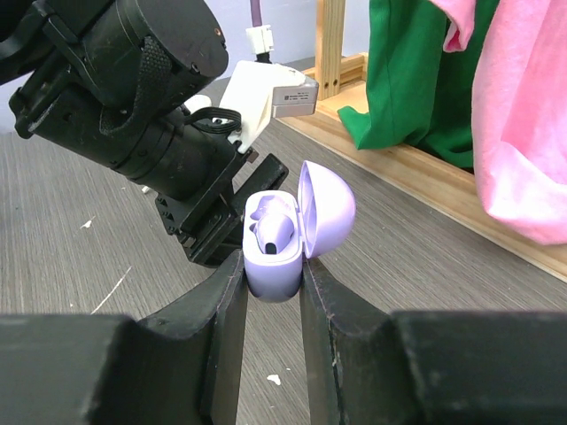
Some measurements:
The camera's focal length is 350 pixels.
Work out how far the spot at pixel column 407, row 132 is from the camera's viewpoint. (Unit: cm) Format: JSON
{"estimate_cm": 37.6}
Range to the spot at pixel column 346, row 40 in cm? Format: JSON
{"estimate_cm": 80.5}
How far is the spot at pixel column 59, row 407 from where the picture was taken in cm? Format: JSON
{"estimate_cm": 3.0}
At what distance from the camera does the spot at pixel column 201, row 214 appear in cm? Format: JSON
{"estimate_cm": 25.3}
Next: the spot at pixel column 33, row 107 or the spot at pixel column 458, row 276, which is closer to the camera? Format: JSON
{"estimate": "spot at pixel column 33, row 107"}
